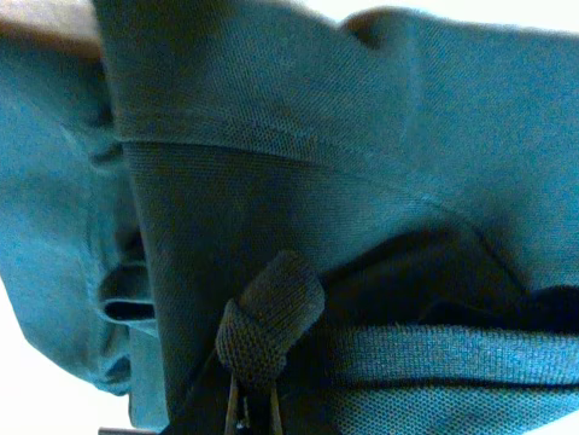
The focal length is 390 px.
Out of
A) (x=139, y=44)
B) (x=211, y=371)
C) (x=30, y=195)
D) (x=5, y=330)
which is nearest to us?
(x=211, y=371)

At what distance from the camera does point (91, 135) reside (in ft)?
0.486

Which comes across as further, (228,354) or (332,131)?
(332,131)

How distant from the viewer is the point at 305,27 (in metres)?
0.129

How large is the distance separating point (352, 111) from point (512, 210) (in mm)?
91

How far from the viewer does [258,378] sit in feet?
0.262

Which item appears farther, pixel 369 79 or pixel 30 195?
pixel 30 195

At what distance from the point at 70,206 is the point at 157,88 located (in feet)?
0.268

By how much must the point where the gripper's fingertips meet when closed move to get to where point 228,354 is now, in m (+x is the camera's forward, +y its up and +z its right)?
(-0.016, 0.006, -0.003)

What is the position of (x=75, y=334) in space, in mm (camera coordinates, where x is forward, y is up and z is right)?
(214, -67, -123)

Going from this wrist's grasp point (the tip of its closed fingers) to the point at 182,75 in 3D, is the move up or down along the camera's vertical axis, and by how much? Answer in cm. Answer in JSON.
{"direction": "up", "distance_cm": 8.1}

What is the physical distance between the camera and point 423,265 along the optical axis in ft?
0.581

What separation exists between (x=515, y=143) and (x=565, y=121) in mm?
18

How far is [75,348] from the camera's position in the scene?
0.216 metres

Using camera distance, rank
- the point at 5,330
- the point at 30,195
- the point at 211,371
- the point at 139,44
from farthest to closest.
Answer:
the point at 5,330 > the point at 30,195 > the point at 139,44 > the point at 211,371

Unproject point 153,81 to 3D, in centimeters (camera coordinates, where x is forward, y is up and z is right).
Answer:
(12.6, 4.5, -4.5)

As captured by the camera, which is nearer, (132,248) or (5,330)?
(132,248)

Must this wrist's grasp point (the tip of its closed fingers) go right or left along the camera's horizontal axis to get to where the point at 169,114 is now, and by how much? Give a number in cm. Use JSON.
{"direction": "left", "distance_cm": 3.1}

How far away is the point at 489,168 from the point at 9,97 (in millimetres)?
191

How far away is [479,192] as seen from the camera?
173mm

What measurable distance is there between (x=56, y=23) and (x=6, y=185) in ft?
0.264

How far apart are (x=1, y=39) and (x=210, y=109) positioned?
0.078 metres

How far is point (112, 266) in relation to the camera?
0.183 metres

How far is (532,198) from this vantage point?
0.177 meters

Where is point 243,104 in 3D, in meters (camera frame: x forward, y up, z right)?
(0.132, 0.038, -0.016)

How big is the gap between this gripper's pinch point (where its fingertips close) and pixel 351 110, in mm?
91

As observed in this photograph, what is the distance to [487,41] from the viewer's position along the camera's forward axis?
0.461 feet
